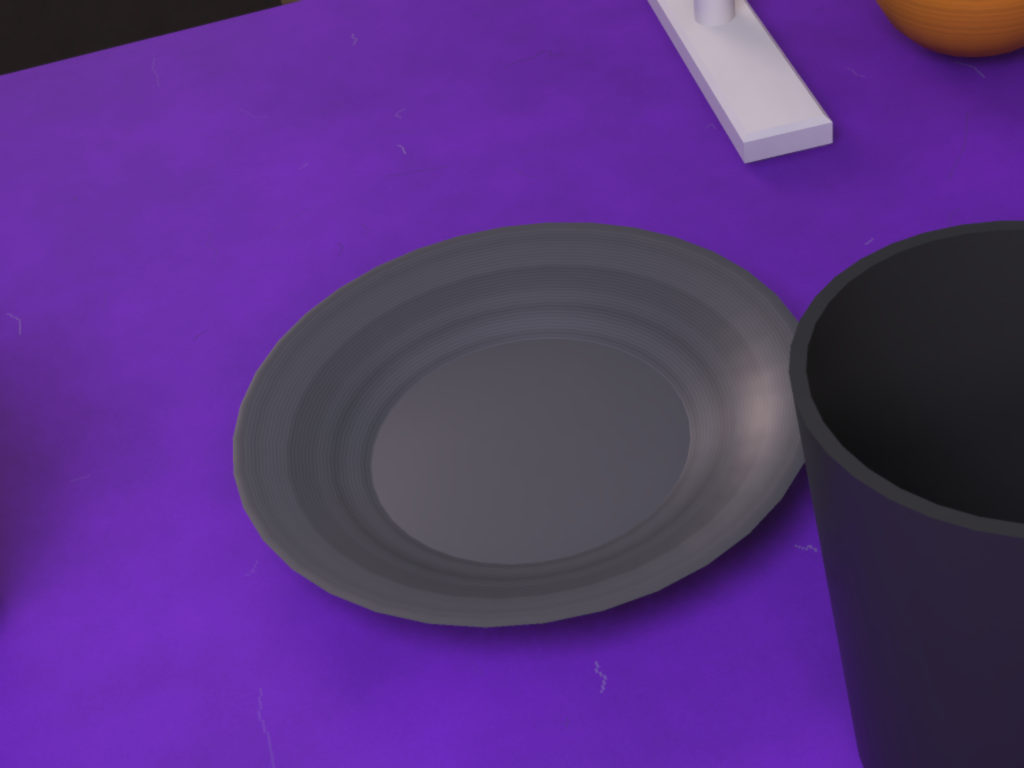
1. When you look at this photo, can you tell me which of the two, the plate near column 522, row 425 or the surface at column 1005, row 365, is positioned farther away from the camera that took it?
The plate near column 522, row 425
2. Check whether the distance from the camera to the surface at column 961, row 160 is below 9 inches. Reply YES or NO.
NO
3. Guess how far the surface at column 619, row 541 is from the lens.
15.2 inches
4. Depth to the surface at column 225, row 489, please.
16.9 inches
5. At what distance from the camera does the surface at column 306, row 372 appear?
17.2 inches
